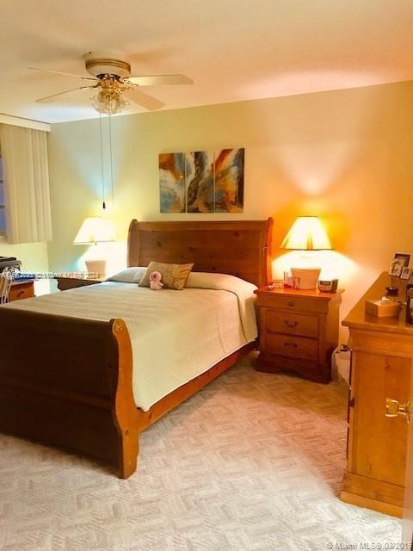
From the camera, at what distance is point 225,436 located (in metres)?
2.64

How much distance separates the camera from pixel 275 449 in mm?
2479

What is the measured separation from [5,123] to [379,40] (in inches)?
149

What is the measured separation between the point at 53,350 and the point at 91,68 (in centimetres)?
182

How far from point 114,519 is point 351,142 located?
326 cm

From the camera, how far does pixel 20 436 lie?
2596 millimetres

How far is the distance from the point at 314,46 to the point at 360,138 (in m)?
1.18

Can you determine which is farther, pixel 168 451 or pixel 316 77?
pixel 316 77

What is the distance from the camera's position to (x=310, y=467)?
2.30 metres

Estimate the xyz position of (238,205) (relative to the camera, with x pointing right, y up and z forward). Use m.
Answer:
(0.31, 0.68, 4.15)

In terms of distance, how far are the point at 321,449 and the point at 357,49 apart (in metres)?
2.46

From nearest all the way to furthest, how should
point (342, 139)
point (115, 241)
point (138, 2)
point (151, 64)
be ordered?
point (138, 2) < point (151, 64) < point (342, 139) < point (115, 241)

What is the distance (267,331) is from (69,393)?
1.85 metres

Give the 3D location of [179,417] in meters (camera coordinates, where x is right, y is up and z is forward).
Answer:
(-0.18, -0.96, 2.91)

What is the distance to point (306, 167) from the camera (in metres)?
3.84

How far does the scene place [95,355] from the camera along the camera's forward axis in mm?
2223

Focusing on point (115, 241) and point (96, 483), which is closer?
point (96, 483)

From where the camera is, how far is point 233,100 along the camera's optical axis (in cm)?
399

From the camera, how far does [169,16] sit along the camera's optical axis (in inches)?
88.7

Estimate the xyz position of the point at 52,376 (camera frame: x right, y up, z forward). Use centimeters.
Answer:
(-86, -57, 239)

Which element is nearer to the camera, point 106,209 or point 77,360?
point 77,360

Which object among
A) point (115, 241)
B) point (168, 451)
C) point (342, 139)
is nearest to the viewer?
point (168, 451)

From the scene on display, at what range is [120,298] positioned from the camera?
11.0 feet
